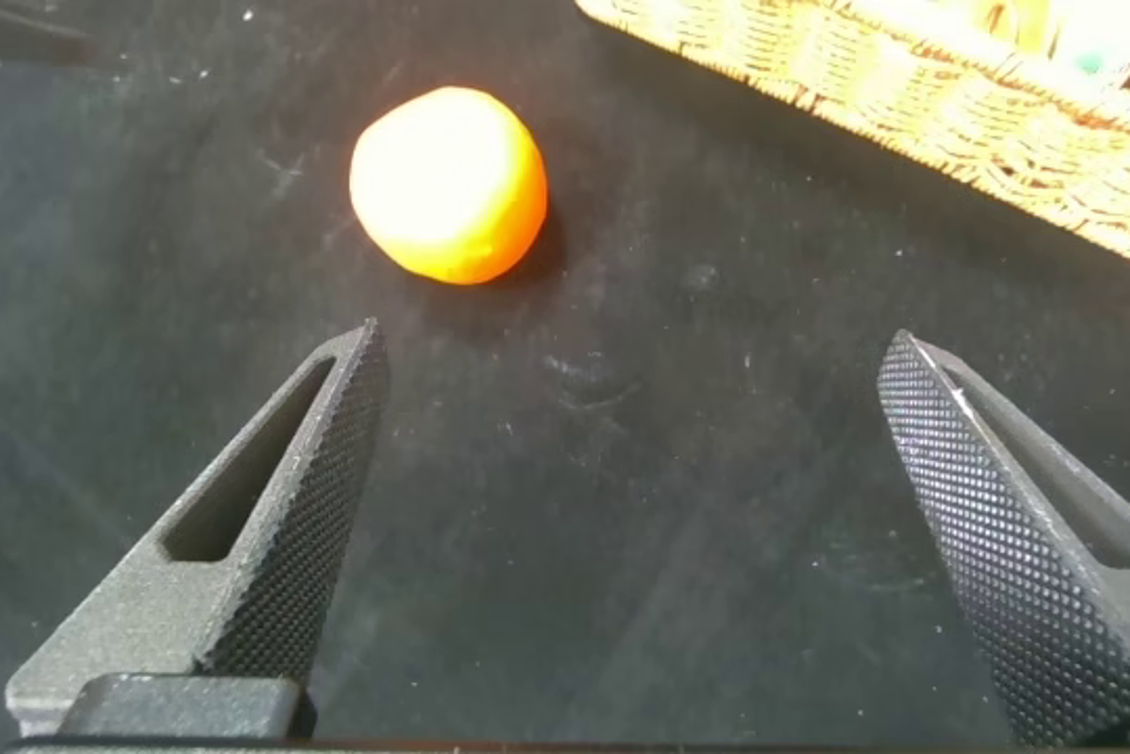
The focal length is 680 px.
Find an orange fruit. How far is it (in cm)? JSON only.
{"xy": [446, 160], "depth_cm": 24.5}
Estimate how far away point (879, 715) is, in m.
0.233
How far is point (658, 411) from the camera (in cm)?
26.6
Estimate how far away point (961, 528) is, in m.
0.099
